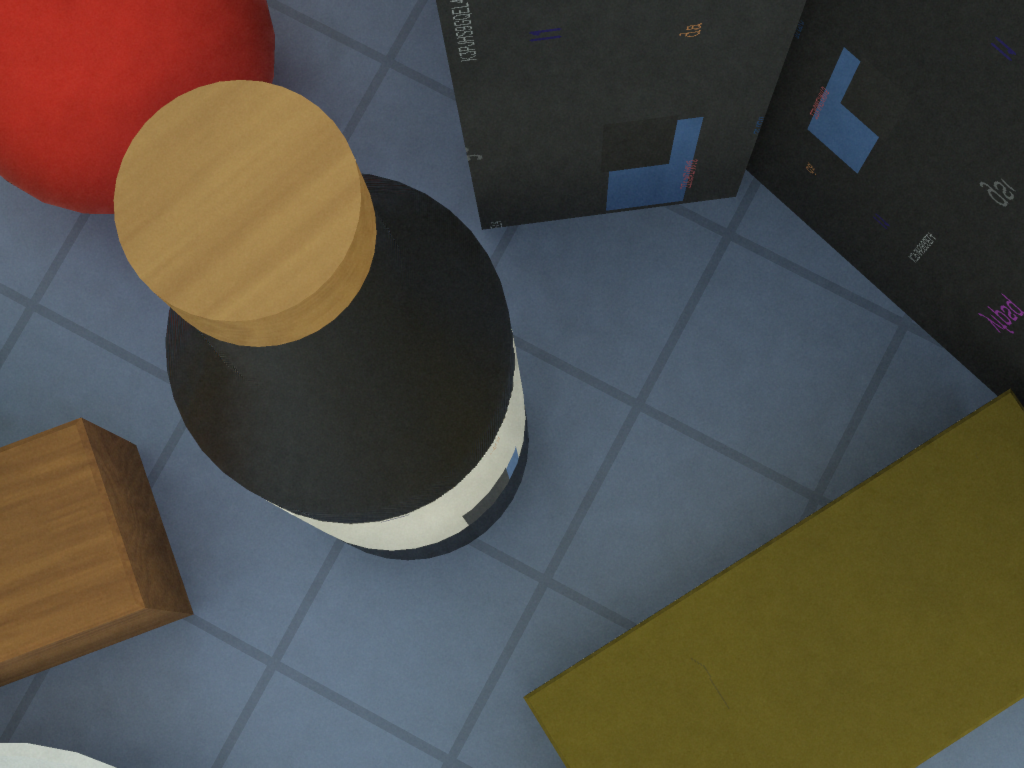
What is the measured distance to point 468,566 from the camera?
43.4 cm

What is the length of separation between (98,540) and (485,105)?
129 millimetres

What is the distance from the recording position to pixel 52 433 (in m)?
0.388

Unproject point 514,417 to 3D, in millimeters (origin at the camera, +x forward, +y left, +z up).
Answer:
(348, -1, -7)

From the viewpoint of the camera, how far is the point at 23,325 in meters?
0.447

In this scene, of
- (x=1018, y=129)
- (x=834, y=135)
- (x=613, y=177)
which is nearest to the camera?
(x=1018, y=129)

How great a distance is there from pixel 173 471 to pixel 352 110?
10.3cm

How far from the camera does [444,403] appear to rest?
28.4 centimetres

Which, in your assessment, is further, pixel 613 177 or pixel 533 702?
pixel 613 177

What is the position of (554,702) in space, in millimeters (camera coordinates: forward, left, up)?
(388, -9, -70)

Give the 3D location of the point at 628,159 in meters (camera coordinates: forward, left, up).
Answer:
(0.400, -0.027, 0.051)

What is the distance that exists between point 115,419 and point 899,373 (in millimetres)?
197

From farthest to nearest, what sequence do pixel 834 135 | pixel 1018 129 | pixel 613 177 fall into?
pixel 613 177, pixel 834 135, pixel 1018 129

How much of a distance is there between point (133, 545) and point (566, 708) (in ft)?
0.340

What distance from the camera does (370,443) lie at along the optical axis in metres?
0.279

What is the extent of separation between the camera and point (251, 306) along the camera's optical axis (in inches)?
8.23

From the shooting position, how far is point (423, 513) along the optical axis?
0.331 meters

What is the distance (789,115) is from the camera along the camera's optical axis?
1.280 ft

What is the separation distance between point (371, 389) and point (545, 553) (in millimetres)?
175

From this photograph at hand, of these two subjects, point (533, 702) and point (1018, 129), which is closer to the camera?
point (1018, 129)

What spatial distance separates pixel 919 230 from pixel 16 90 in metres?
0.201

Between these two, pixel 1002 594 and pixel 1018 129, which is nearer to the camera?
pixel 1018 129

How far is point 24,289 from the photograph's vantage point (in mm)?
449
